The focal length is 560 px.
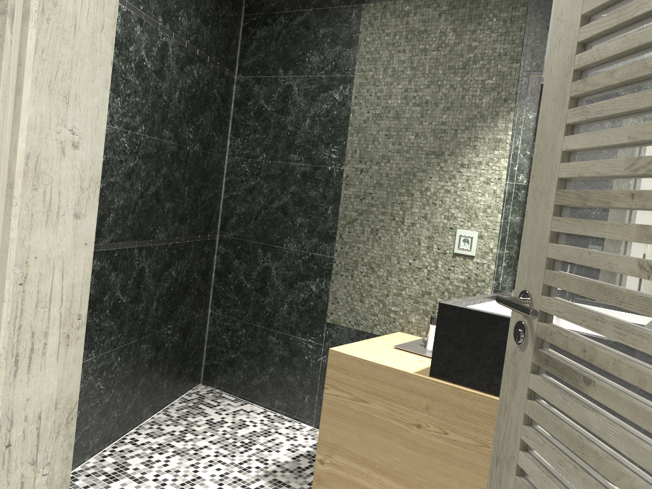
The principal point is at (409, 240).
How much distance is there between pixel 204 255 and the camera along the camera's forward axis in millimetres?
3755

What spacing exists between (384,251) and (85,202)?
2.48 metres

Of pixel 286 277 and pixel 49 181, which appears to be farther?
pixel 286 277

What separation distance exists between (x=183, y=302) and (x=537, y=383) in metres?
2.79

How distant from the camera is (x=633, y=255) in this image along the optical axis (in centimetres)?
110

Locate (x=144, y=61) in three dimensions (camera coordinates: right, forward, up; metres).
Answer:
(-1.31, 2.76, 0.89)

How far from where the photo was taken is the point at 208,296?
3.92 m

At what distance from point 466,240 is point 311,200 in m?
1.10

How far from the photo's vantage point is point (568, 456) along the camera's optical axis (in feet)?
4.04

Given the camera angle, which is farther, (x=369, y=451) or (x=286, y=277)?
(x=286, y=277)

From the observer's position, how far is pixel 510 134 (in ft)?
9.39

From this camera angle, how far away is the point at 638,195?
3.53 ft

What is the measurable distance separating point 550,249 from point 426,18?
2.19 m

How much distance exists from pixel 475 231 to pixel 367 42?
52.9 inches

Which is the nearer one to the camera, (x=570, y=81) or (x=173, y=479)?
(x=570, y=81)

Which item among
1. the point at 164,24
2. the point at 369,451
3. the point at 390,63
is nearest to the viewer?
the point at 369,451

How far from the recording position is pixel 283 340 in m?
3.61

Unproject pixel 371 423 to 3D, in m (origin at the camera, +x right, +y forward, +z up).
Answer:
(-0.17, 2.49, -0.82)

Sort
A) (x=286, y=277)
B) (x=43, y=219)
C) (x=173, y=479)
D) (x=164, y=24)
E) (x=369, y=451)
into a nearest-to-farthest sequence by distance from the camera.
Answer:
(x=43, y=219), (x=369, y=451), (x=173, y=479), (x=164, y=24), (x=286, y=277)

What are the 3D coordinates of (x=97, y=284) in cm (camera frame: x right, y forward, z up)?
(-147, 262, -21)

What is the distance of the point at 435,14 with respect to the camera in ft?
10.2

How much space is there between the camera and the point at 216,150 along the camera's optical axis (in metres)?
3.72

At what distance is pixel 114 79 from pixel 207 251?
4.94 ft
